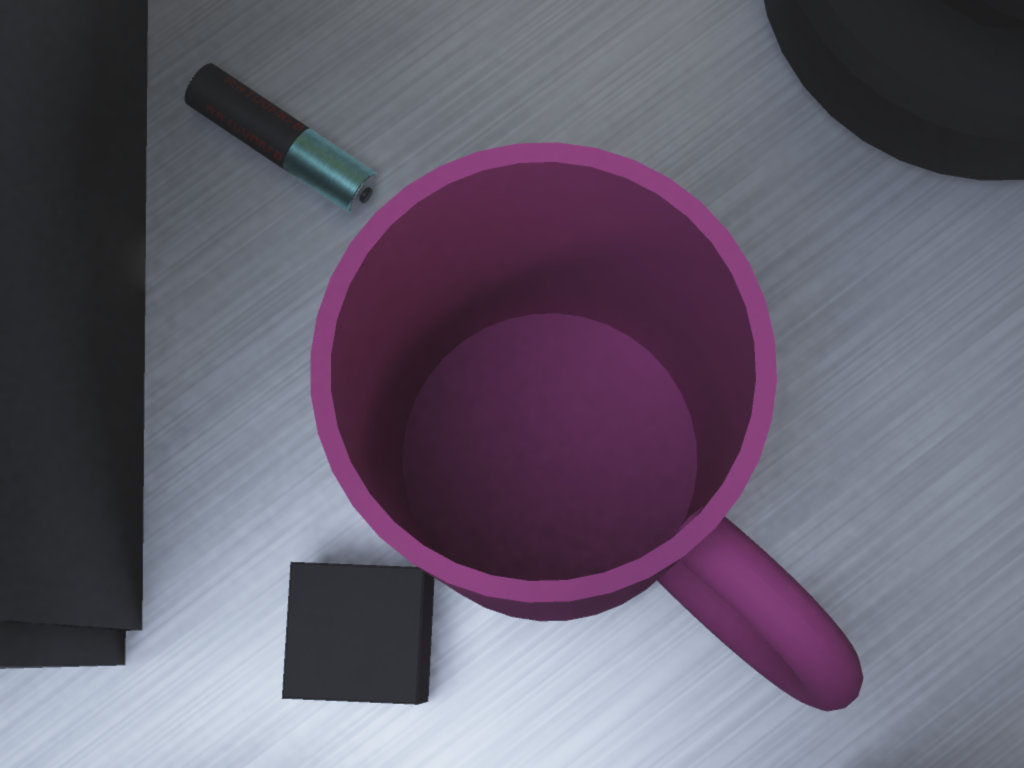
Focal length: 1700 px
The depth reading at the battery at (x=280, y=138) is 359 millimetres.
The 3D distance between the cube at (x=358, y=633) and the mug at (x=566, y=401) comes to 67 millimetres.
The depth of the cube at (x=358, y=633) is 326 millimetres.
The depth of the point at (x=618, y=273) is 308 millimetres.
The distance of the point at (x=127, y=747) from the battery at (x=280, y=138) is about 131 millimetres.
